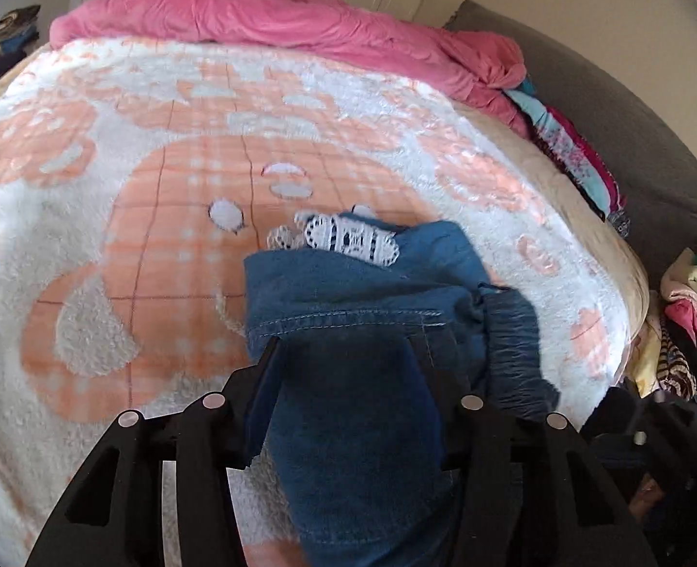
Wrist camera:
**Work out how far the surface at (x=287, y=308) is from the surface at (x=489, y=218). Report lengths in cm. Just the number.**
29.6

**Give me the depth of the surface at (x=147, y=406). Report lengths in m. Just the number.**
0.107

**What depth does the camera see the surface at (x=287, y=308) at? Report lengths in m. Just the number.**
0.131

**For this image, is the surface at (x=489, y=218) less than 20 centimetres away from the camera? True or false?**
false

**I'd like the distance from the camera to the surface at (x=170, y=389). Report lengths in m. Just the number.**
0.117

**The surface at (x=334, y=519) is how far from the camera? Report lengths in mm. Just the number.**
86

